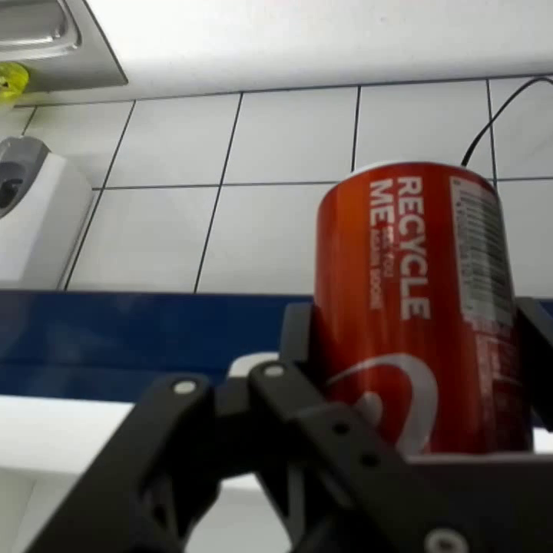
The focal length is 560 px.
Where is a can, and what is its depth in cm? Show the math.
Position in the image: (408, 253)
Edge pixels: (316, 325), (513, 299)
Apparent size = √((513 - 316)² + (325 - 299)²) = 199 px
Actual size ≈ 5.1 cm
Depth = focal length × actual size / apparent size = 560 × 5.1 / 199 = 14.4 cm
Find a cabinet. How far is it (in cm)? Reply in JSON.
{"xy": [39, 329], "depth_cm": 36.6}
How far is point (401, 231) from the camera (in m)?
0.143
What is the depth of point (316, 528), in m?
0.084
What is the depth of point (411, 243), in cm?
14.1
